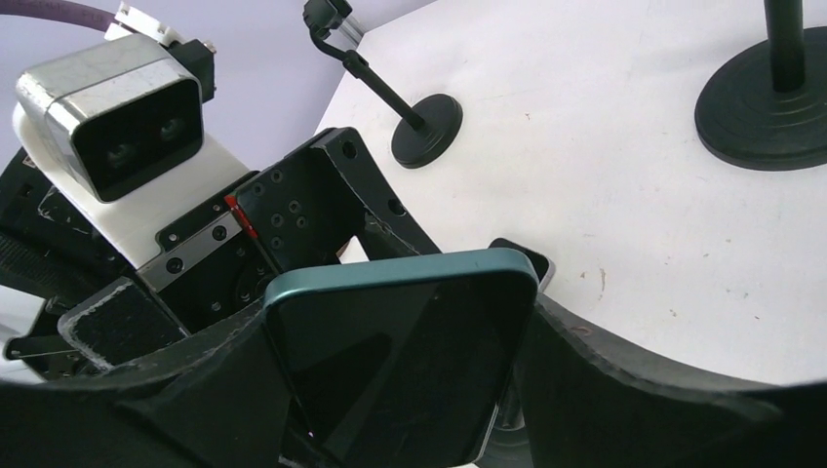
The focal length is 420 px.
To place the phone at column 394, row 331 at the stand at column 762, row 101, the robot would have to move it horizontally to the right in the image.
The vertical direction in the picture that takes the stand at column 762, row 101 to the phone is down.
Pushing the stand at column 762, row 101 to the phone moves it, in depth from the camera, closer
